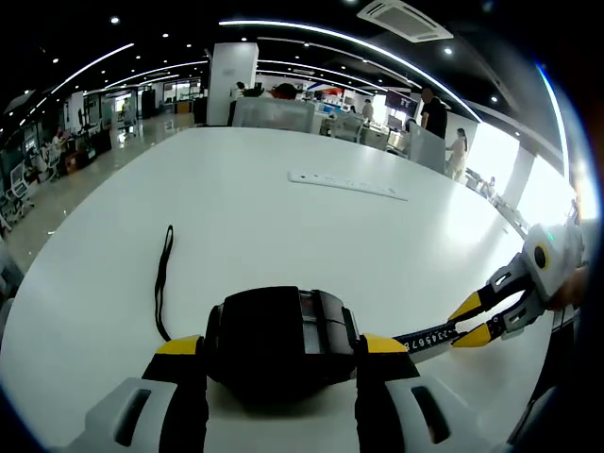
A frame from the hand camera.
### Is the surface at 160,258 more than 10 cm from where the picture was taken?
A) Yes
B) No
A)

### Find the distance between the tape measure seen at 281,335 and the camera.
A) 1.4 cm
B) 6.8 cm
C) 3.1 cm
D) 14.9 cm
B)

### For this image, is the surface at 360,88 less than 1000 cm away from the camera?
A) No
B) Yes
B)

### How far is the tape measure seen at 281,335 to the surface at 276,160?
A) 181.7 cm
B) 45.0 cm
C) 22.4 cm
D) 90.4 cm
B)

